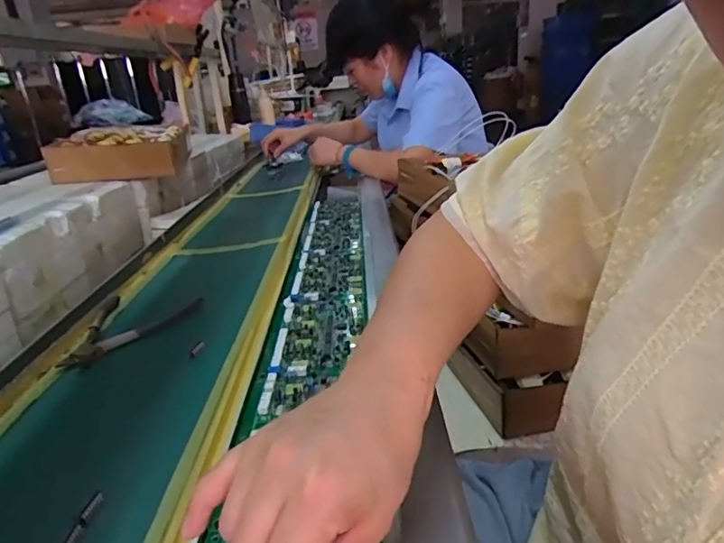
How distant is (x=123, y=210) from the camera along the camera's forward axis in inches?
37.65

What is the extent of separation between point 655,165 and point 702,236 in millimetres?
47

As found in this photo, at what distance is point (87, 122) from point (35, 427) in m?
2.549

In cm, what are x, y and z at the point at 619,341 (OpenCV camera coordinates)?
(12.7, 3.4, 25.5)

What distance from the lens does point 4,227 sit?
68.3cm

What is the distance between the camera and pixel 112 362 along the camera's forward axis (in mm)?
477

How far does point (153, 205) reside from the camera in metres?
1.117

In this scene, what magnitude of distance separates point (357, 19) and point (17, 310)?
3.157ft

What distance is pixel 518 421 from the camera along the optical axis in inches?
25.43

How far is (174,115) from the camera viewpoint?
6.626ft

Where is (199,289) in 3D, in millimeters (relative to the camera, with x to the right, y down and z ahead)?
(-190, 21, 605)

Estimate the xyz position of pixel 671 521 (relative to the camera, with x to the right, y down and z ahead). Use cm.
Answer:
(13.0, 10.5, 21.8)

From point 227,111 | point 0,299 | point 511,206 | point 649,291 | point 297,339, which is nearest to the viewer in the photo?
point 649,291

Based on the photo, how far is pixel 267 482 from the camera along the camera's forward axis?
0.226m

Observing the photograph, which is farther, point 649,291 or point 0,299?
point 0,299

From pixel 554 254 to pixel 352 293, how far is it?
30.3cm

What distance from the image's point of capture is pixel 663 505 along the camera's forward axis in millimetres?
223

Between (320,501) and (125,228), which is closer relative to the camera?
(320,501)

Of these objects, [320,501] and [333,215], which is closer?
[320,501]

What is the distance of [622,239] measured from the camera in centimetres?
27.2

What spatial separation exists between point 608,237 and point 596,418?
10.7 centimetres

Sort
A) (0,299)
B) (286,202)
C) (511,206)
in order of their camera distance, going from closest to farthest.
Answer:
(511,206) → (0,299) → (286,202)

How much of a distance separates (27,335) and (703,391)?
73.7 centimetres
